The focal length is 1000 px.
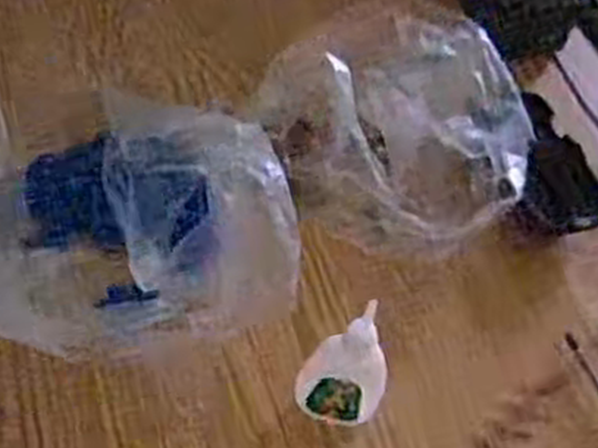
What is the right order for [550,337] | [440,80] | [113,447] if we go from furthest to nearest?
[440,80], [550,337], [113,447]

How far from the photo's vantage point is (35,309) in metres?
0.531

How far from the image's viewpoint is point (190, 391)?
52.3cm

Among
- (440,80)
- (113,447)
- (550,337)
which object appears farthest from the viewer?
(440,80)

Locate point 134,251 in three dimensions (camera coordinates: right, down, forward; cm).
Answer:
(-8.9, 1.5, 53.3)

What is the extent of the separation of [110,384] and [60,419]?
32 mm

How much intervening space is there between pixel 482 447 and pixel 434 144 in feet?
0.629

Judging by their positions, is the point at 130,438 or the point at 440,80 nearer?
the point at 130,438

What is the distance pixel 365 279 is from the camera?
0.590m

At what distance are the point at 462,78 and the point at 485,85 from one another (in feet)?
0.050

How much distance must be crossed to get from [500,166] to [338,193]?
9.8cm

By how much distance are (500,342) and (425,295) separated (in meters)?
0.048

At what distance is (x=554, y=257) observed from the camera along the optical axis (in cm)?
61.2

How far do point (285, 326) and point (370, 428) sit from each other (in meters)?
0.070

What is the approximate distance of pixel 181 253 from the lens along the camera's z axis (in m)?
0.540

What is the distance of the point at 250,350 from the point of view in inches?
21.32

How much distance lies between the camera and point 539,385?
0.569 meters

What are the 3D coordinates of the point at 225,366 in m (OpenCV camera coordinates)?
(-0.040, 0.077, 0.534)

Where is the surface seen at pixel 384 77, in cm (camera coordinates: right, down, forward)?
(5.2, -9.4, 66.1)

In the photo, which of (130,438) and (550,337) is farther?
(550,337)

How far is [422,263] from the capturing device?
0.597 metres

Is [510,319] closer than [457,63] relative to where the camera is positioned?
Yes

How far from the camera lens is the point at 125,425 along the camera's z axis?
19.89 inches
